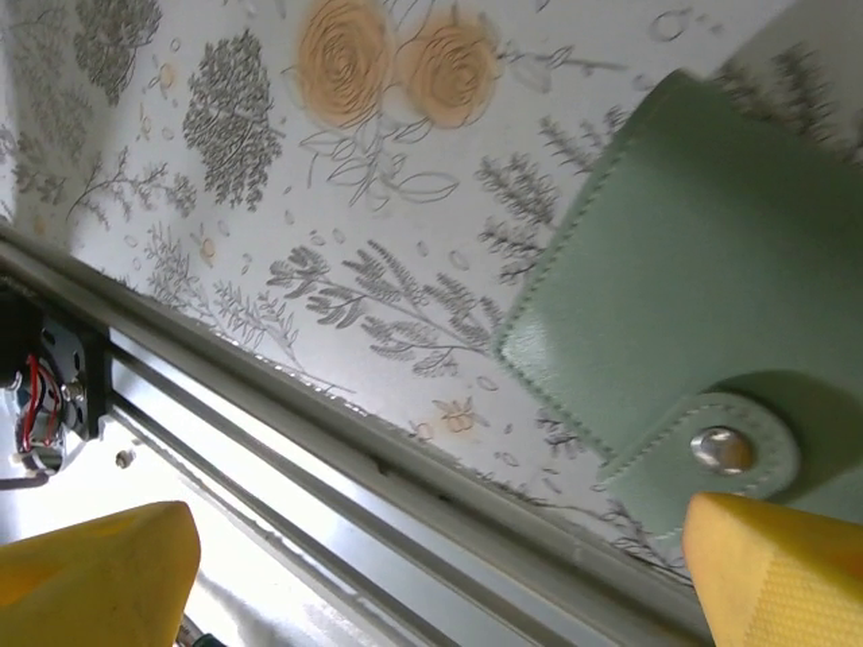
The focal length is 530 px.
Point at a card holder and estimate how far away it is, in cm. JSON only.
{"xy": [681, 310], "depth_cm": 10.5}
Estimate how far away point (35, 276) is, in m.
0.331
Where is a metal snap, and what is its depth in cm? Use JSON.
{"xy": [722, 449], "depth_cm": 10.1}
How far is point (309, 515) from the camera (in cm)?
21.6
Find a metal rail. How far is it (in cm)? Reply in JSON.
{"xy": [337, 445], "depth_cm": 20.3}
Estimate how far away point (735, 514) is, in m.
0.080
